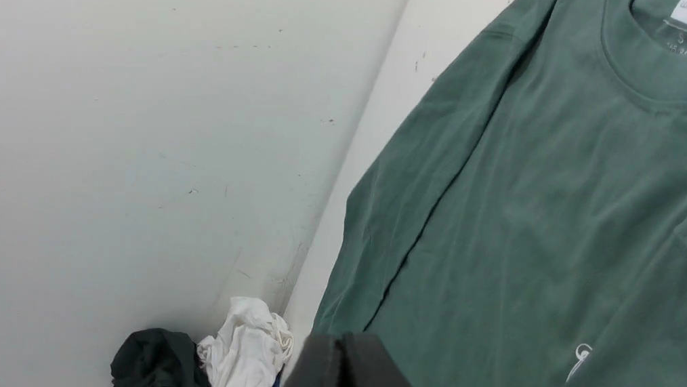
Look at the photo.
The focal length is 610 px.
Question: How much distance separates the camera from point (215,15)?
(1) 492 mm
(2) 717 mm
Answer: (2)

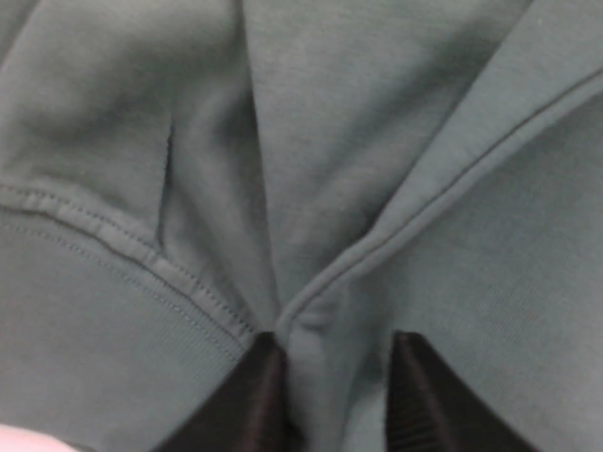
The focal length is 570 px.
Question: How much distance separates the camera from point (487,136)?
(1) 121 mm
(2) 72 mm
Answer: (1)

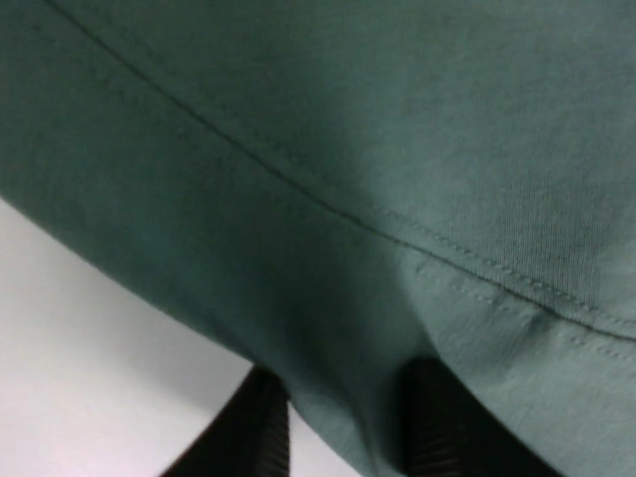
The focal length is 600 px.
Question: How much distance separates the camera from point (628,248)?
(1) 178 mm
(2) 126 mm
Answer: (2)

